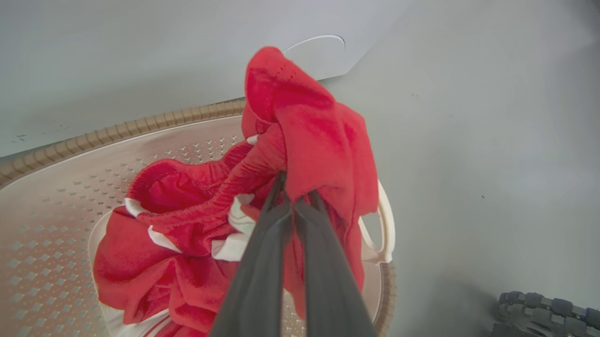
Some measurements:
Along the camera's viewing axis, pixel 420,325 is thirty-nine centimetres out.
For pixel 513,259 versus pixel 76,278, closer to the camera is pixel 76,278.
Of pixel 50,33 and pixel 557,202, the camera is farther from pixel 557,202.
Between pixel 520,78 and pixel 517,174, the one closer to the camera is pixel 517,174.
